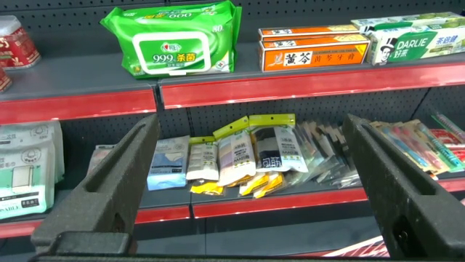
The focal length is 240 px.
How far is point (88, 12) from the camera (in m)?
0.61
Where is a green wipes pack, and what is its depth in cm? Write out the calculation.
Position in the image: (174, 40)
Edges: (119, 43), (236, 35)
Apparent span = √((236 − 119)² + (43 − 35)²) = 117 px
Actual span ≈ 18.4 cm
Distance = focal length × actual span ÷ apparent span = 240 × 18.4 ÷ 117 = 37.7 cm
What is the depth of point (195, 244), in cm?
100.5
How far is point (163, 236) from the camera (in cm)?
102.6
